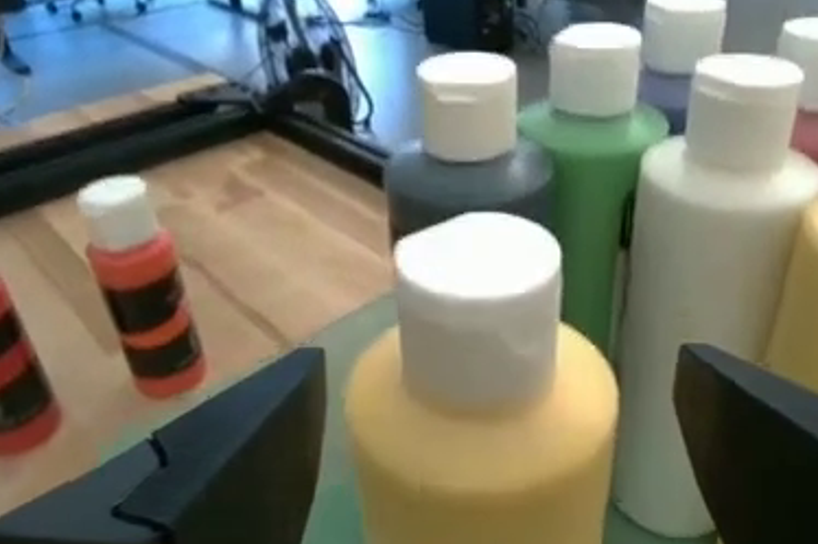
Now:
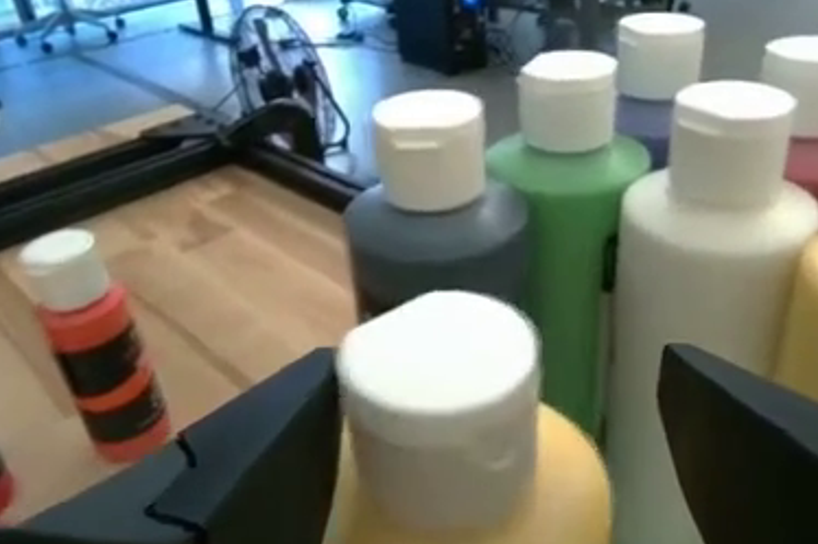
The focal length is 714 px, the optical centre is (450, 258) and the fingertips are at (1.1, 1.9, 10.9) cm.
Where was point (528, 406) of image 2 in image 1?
[551, 311]
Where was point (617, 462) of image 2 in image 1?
[625, 398]
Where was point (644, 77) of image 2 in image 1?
[667, 52]
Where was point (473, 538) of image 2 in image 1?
[496, 416]
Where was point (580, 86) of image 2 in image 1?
[607, 54]
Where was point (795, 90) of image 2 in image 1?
[804, 65]
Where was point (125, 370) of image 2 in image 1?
[168, 310]
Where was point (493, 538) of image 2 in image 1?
[512, 420]
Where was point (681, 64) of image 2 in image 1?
[703, 41]
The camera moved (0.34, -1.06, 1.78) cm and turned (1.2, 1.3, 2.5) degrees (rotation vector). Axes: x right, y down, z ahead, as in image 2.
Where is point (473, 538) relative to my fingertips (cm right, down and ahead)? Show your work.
Match in image 1: (496, 416)
Lens distortion: small
Corrected for the turn = (496, 416) rotated by (-1.2, -1.3, -2.5) degrees = (487, 430)
Shift in y = 430 - 538 = -108 px
Pixels from centre = 430 - 258 = 172 px
Depth = (focal length * move down - pixels from centre * move ahead) / shift = (714 * (-1.06) - 172 * 1.78) / (-108) = (-756.84 - 306.16) / (-108) = -1063 / (-108) = 9.8 cm
Right of the camera = (x - centre x) * depth / focal length = (473 - 450) * 9.8 / 714 = 0.3 cm
Down from the camera = (y - centre y) * depth / focal length = (538 - 258) * 9.8 / 714 = 3.8 cm
From the fingertips = (right, down, depth) - fingertips = (0.3, 3.8, 9.8) - (1.1, 1.9, 10.9) = (-0.8, 1.9, -1.1) cm
Would the fingertips close on that exact spot? maybe
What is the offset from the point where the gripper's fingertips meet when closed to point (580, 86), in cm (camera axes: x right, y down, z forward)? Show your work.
Match in image 1: (607, 54)
Lens distortion: small
Corrected for the turn = (607, 54) rotated by (-1.2, -1.3, -2.5) degrees = (581, 65)
Shift in y = 65 - 86 = -21 px
Pixels from centre = 65 - 258 = -193 px
Depth = (focal length * move down - pixels from centre * move ahead) / shift = (714 * (-1.06) - (-193) * 1.78) / (-21) = (-756.84 - (-343.54)) / (-21) = -413.3 / (-21) = 19.7 cm
Right of the camera = (x - centre x) * depth / focal length = (580 - 450) * 19.7 / 714 = 3.6 cm
Down from the camera = (y - centre y) * depth / focal length = (86 - 258) * 19.7 / 714 = -4.7 cm
From the fingertips = (right, down, depth) - fingertips = (3.6, -4.7, 19.7) - (1.1, 1.9, 10.9) = (2.5, -6.6, 8.8) cm
Would the fingertips close on that exact spot? no
